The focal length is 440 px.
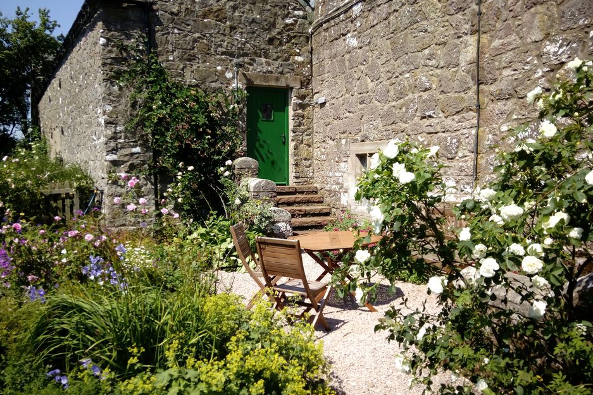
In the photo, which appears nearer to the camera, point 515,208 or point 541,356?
point 515,208

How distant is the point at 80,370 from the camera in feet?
8.39

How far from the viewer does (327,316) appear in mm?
4445

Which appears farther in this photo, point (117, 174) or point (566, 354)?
point (117, 174)

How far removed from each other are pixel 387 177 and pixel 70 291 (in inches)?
92.3

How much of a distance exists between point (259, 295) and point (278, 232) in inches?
104

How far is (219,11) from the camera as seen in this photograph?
324 inches

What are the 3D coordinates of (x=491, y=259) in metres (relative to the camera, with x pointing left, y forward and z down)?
(-0.88, 2.01, 0.28)

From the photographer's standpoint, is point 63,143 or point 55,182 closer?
point 55,182

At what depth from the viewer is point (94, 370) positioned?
2.42 metres

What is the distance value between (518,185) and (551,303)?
60cm

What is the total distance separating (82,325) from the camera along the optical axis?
107 inches

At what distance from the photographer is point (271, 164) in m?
8.94

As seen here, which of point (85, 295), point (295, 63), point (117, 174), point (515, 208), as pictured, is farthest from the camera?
point (295, 63)

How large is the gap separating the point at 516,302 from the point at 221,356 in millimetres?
1974

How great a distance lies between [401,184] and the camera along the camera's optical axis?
227cm

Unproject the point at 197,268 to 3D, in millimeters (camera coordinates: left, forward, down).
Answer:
(867, 3869, 628)

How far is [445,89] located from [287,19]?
4191mm

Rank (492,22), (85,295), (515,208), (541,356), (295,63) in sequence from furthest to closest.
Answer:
(295,63) > (492,22) > (85,295) > (541,356) > (515,208)

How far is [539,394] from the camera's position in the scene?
224 centimetres

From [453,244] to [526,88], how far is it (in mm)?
3458

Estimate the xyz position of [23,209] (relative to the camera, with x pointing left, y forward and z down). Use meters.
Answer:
(4.32, 6.92, 0.19)

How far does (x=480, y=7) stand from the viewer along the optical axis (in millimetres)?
5488
